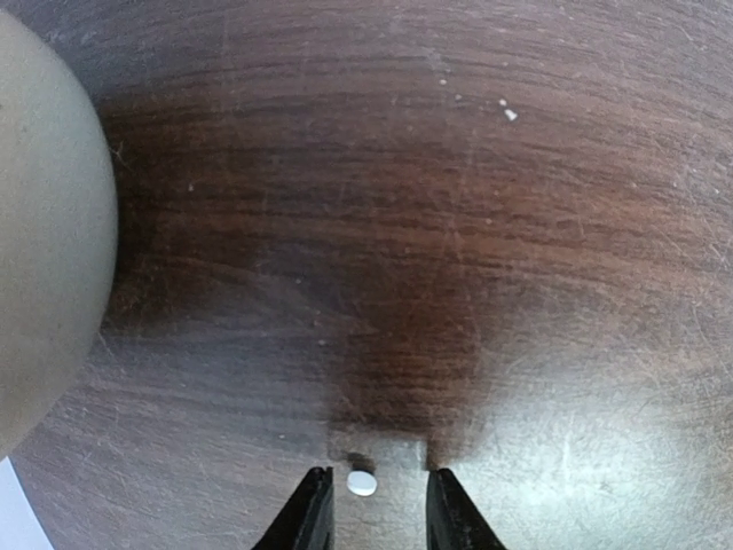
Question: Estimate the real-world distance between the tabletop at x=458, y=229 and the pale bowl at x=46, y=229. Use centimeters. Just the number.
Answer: 8.4

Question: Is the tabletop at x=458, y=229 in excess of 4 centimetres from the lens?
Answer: Yep.

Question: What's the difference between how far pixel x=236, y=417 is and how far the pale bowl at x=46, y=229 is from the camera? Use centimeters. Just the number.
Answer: 5.5

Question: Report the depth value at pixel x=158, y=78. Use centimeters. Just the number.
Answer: 8.7

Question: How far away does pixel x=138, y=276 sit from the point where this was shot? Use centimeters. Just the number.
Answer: 9.8

